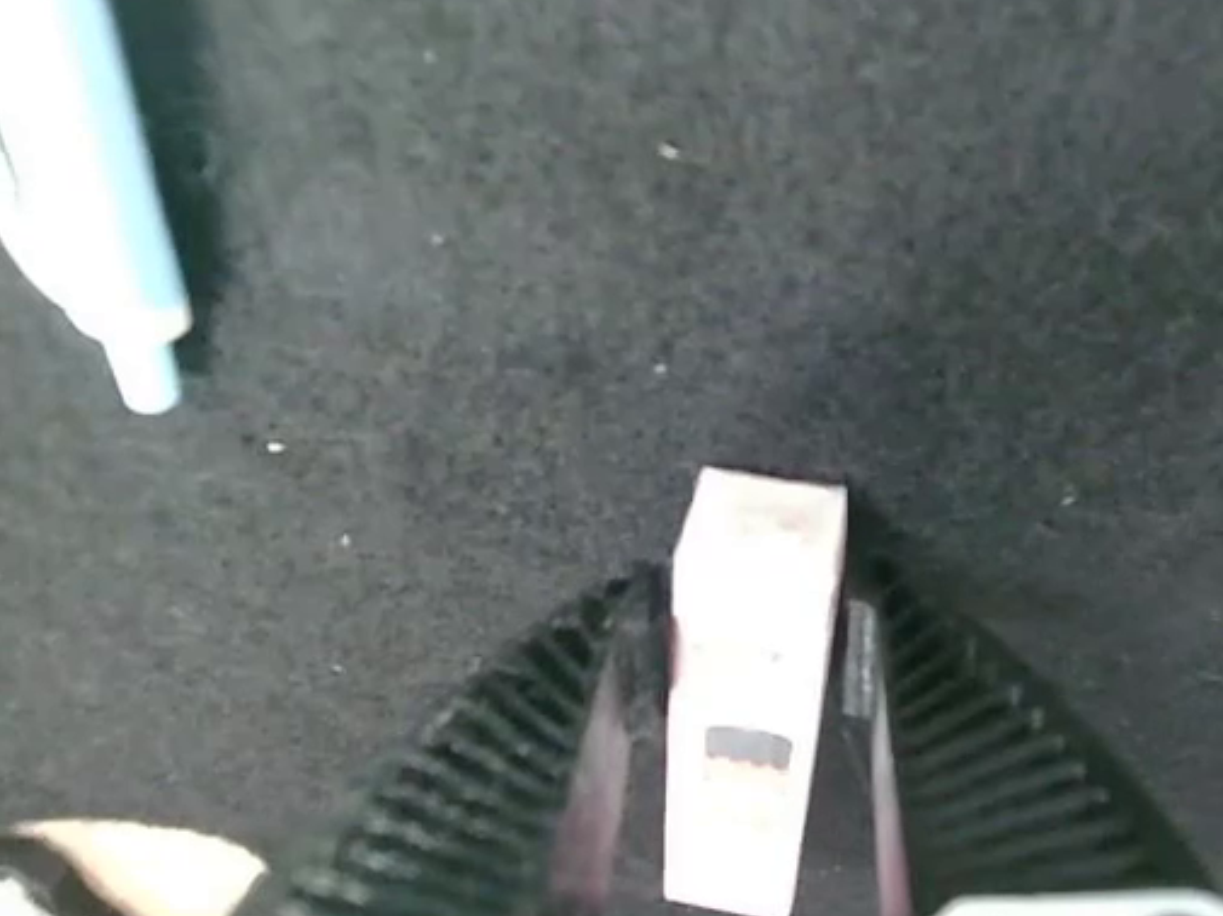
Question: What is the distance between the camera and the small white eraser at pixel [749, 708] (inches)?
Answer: It's roughly 4.7 in from the lens.

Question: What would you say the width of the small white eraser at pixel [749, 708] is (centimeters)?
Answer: I'd estimate 1.7 cm.

